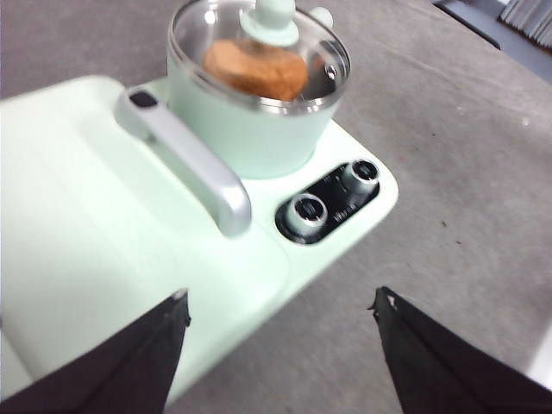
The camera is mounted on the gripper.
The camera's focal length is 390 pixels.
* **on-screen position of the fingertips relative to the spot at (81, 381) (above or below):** Above
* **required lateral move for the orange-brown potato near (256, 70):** Left
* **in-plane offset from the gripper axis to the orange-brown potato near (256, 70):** 23mm left, 63mm up
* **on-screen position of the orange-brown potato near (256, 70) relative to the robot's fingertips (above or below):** Above
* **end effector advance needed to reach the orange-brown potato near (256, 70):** 245mm
